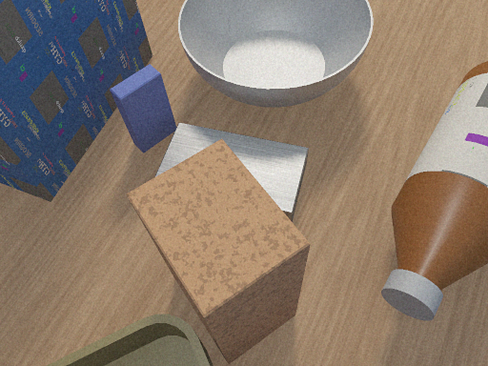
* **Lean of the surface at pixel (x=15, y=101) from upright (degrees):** 0
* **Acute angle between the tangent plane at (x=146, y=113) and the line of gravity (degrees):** 0
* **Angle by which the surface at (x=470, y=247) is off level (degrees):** 44
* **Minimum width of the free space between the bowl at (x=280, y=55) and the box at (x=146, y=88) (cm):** 3
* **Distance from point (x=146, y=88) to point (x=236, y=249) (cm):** 17
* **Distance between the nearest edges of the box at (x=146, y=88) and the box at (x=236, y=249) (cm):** 10
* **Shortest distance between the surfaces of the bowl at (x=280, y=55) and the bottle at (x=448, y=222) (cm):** 7
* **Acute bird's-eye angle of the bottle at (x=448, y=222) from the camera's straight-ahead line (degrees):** 39
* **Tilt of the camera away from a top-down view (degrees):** 31
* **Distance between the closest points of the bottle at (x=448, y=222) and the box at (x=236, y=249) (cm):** 5
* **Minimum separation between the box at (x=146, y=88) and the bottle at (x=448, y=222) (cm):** 17
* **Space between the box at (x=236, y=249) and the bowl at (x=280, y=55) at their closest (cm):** 9
